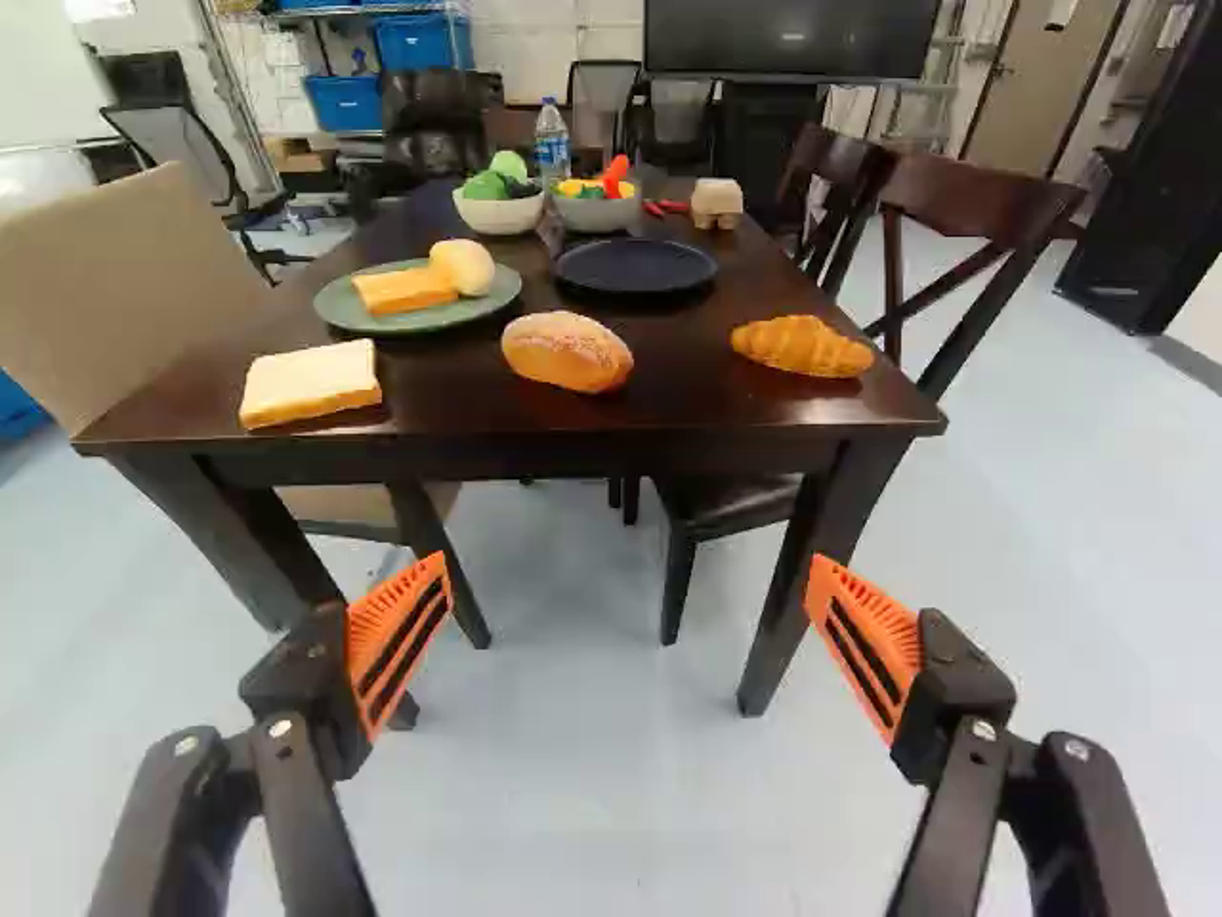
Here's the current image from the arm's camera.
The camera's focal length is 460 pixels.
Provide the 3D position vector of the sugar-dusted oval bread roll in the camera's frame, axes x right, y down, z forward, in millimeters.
[-54, -111, 410]

